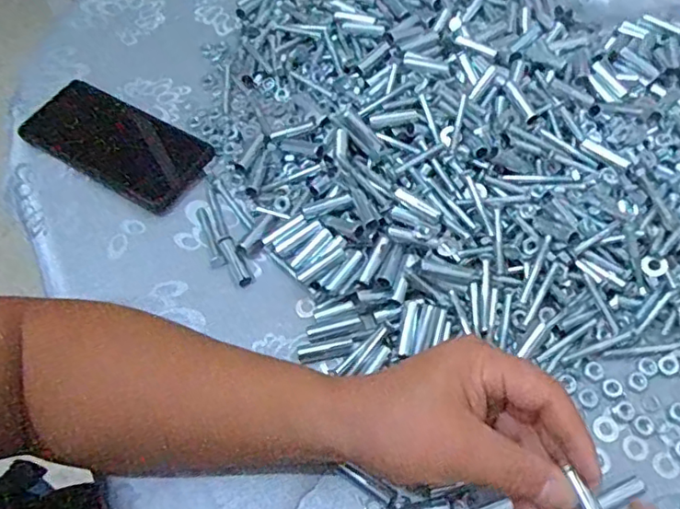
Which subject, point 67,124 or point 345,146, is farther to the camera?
point 67,124

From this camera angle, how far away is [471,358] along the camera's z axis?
0.969ft

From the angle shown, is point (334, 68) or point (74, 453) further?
point (334, 68)

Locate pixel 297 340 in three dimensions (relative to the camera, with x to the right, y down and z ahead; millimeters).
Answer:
(-30, 61, 413)

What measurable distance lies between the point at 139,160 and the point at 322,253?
19.1 cm

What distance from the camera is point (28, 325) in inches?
13.31

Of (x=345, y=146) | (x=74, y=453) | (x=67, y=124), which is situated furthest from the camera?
(x=67, y=124)

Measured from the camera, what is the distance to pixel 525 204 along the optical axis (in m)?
0.43

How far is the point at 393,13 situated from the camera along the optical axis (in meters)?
0.55

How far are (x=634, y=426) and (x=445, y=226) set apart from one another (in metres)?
0.18

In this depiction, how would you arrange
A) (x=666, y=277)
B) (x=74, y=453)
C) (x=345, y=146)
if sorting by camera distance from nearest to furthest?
(x=74, y=453)
(x=666, y=277)
(x=345, y=146)

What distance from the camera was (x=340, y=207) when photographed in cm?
45.1

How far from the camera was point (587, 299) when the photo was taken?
0.41 meters

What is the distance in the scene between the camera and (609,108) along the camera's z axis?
47.0cm

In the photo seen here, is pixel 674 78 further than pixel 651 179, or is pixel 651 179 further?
pixel 674 78

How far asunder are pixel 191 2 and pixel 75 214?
26.7cm

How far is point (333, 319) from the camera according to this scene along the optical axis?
1.366ft

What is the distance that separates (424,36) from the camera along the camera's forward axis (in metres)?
0.52

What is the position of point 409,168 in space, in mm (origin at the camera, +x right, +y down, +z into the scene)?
(54, -66, 447)

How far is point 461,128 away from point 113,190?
294 mm

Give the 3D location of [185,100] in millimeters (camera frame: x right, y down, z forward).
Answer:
(-142, -141, 535)

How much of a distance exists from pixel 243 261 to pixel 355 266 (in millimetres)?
87

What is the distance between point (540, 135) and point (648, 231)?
11.1cm
